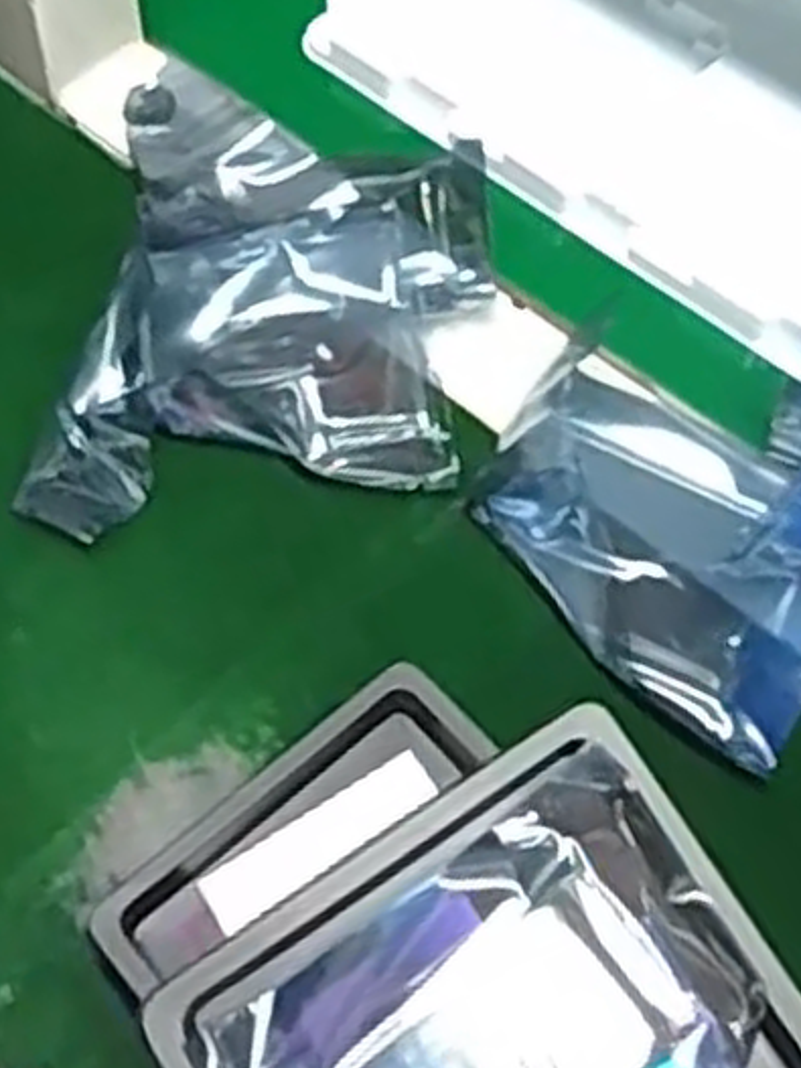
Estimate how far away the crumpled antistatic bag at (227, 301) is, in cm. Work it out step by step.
Edges: (215, 82), (86, 545)
Real size ~ 13.7 cm
Apparent size = sqrt((215 - 86)**2 + (545 - 82)**2) = 481 px
Focal length ~ 1440 px
Depth = focal length * real size / apparent size = 1440 * 13.7 / 481 = 41.0 cm
